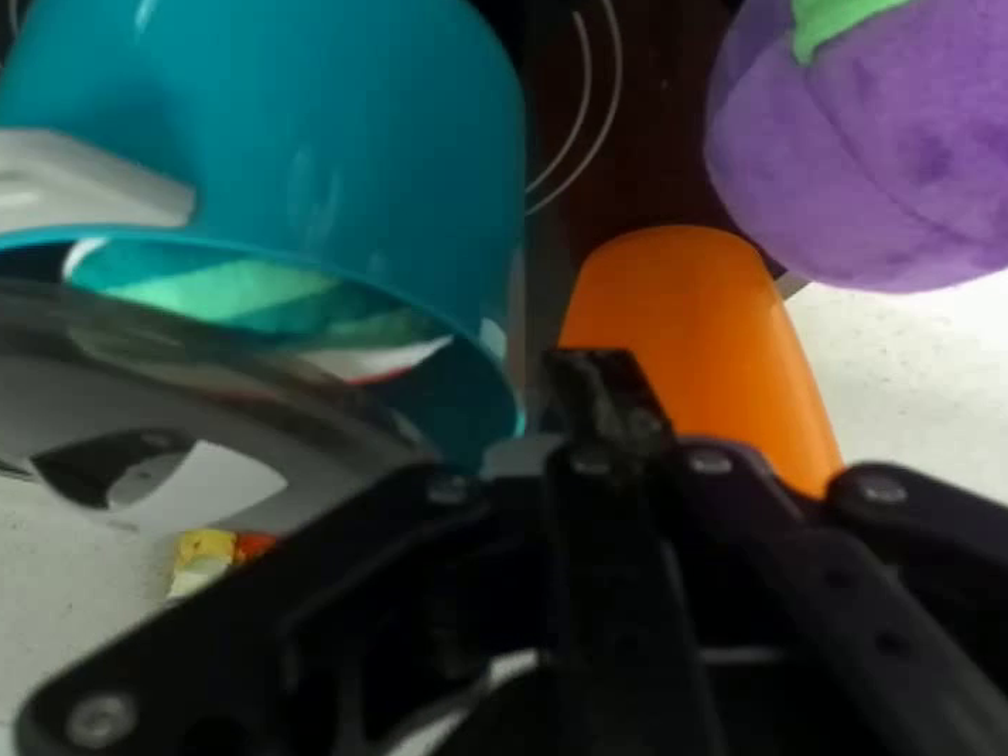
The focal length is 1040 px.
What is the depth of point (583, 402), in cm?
14.6
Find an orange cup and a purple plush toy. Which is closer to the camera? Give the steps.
Orange cup: pixel (687, 353), depth ~ 23.5 cm
Purple plush toy: pixel (998, 72), depth ~ 13.8 cm
Compare the depths: 13.8 < 23.5
Answer: purple plush toy
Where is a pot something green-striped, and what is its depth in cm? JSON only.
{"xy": [256, 298], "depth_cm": 15.3}
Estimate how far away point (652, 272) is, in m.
0.256
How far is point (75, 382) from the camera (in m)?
0.159
